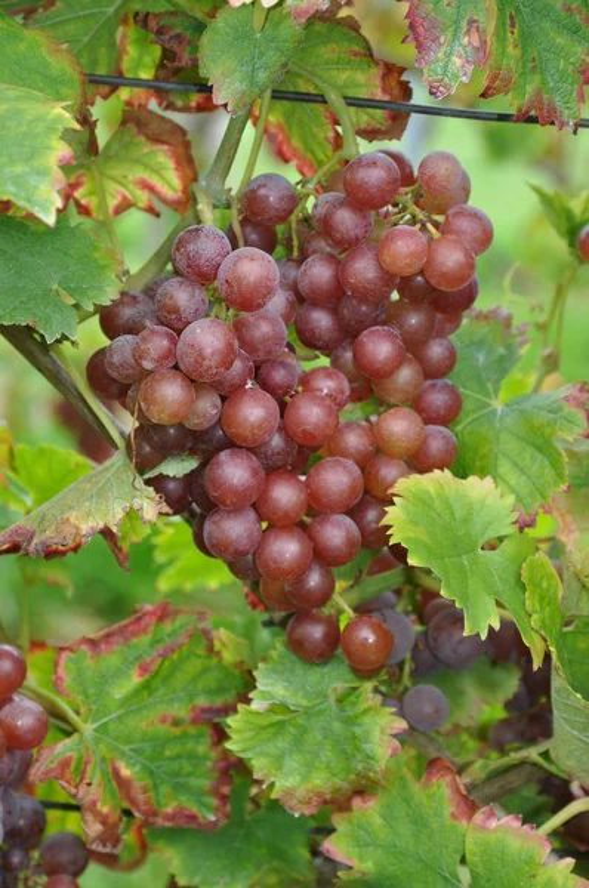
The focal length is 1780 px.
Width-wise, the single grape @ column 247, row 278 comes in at 0.7 inches.
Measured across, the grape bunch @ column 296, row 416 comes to 4.4 inches.
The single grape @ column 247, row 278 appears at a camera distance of 19.9 inches.
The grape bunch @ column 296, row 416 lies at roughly 20.7 inches from the camera.
